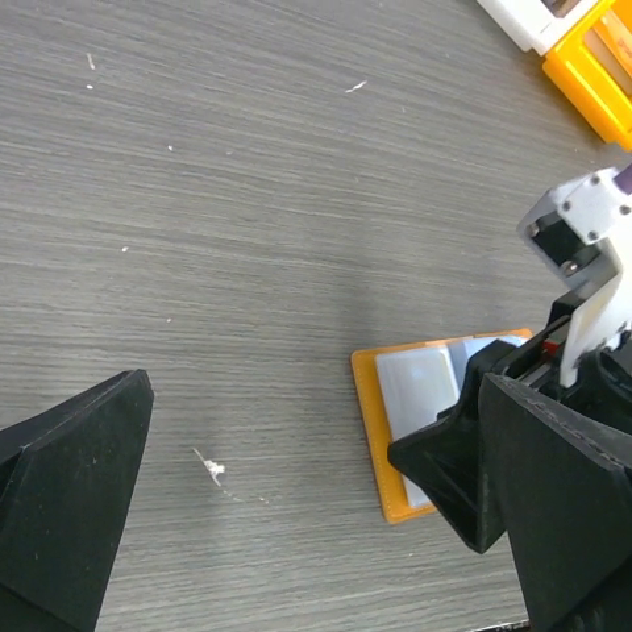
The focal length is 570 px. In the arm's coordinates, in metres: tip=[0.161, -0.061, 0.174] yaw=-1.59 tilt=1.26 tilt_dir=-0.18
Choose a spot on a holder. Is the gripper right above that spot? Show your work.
Holder: pixel (411, 395)
Where the gripper would land: (169, 453)
Gap right in the image ≈ 0.143 m
Gap up in the image ≈ 0.041 m
Image right, in the arm's axes = (cos(yaw), sin(yaw)) = (cos(-1.59), sin(-1.59)) = (-0.019, -1.000)
Image up, in the arm's axes = (-sin(yaw), cos(yaw)) = (1.000, -0.019)
Move = gap right * image right + gap up * image up = 0.143 * (-0.019, -1.000) + 0.041 * (1.000, -0.019) = (0.038, -0.144) m
Goal = tip + move = (0.161, -0.061) + (0.038, -0.144) = (0.199, -0.205) m
Distance to move = sqrt(0.038^2 + (-0.144)^2) = 0.149 m
Lined up (within 0.02 m)? 0.149 >= 0.02, so no
